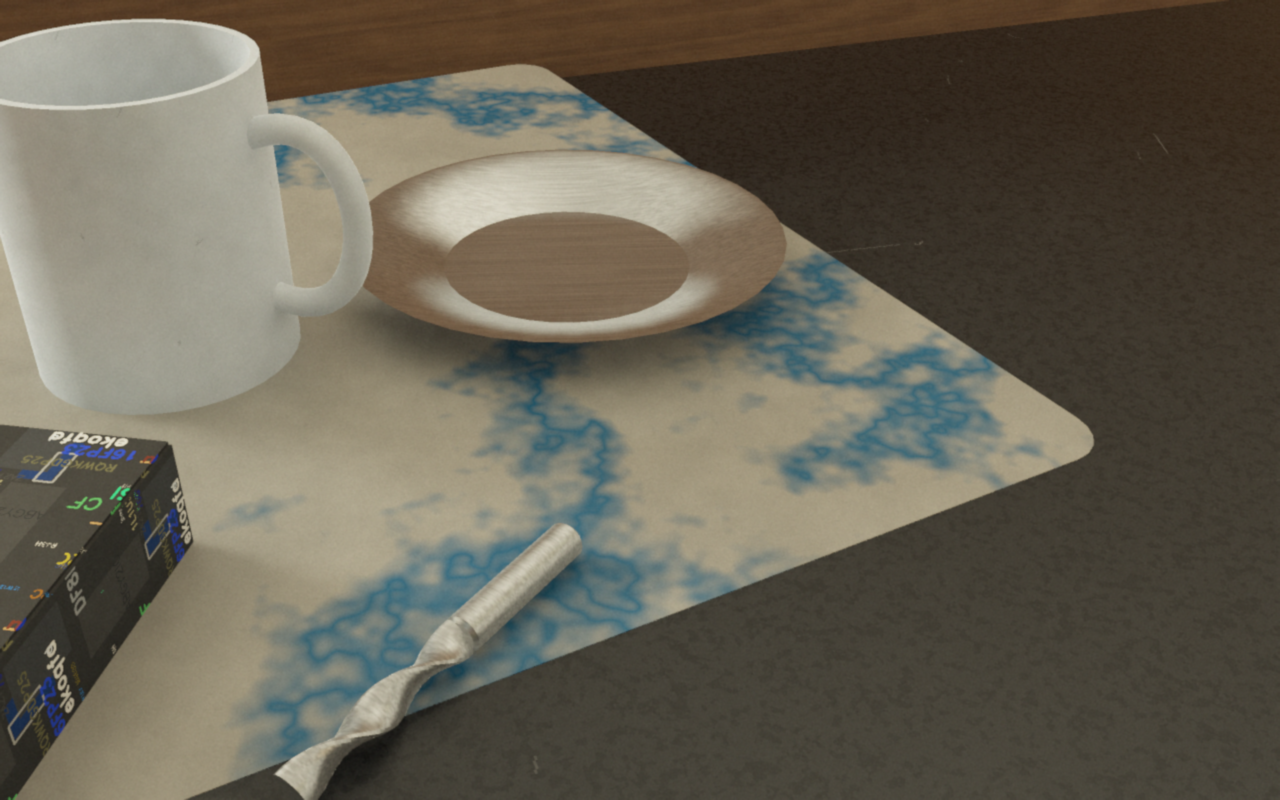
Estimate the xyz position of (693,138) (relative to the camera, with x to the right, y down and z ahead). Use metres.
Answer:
(0.028, -0.135, 0.643)

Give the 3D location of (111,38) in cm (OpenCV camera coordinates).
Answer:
(-18.4, -12.6, 43.5)

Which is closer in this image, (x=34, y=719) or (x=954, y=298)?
(x=34, y=719)

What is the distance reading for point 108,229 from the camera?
0.383 metres

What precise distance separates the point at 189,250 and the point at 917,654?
254 mm

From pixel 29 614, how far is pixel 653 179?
34.5 cm

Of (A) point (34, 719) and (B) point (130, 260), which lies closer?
(A) point (34, 719)

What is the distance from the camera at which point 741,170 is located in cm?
60.9

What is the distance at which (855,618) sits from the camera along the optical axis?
1.126 ft

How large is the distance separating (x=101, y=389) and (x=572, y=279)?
18.0 centimetres

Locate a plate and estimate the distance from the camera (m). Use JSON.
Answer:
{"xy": [570, 246], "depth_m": 0.524}

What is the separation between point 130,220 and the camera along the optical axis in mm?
383

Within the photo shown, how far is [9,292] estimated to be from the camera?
489 millimetres

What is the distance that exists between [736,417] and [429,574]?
0.125 metres

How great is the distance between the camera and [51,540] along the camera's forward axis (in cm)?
30.9

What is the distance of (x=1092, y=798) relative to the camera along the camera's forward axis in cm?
29.3

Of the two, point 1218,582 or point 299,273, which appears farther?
point 299,273

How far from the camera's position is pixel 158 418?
0.418 m
